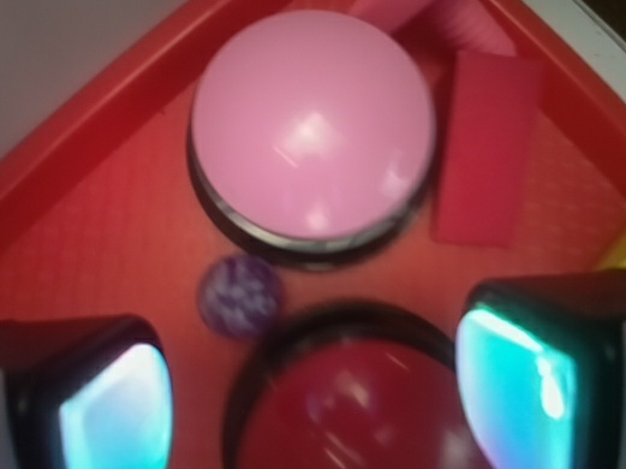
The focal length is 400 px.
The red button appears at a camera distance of 10.6 cm.
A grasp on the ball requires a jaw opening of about 2.7 cm.
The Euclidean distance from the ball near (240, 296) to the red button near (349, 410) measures 4.5 cm.
